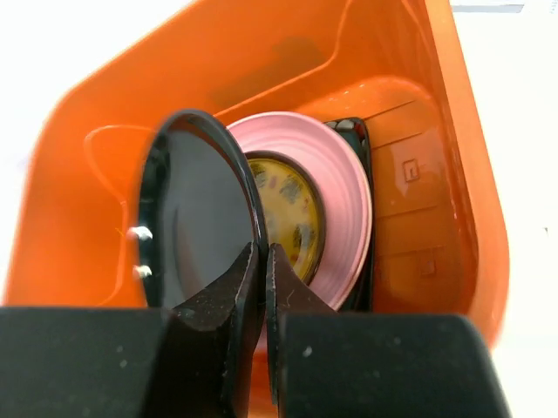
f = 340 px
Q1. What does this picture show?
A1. A black gripper holds a dark round dish over an orange bin that has a pink plate and other round dishes in it.

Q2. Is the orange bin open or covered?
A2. The orange bin is open at the top.

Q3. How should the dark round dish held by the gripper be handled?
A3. Grip its rim firmly but gently.

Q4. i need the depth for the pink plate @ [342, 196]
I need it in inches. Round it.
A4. 10

